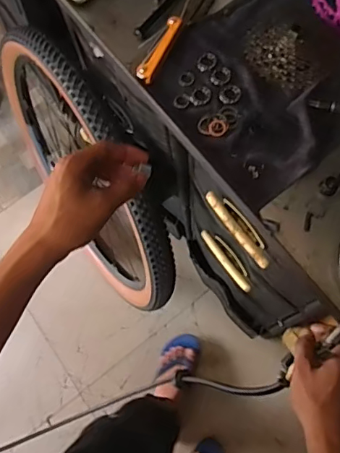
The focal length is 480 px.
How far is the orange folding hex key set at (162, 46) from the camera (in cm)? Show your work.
Endpoints: (177, 16), (140, 80)
True size ≈ 10.8 cm
Apparent size = √((177 - 140)² + (80 - 16)²) = 74 px
Depth = focal length · true size / apparent size = 480 · 10.8 / 74 = 70.1 cm
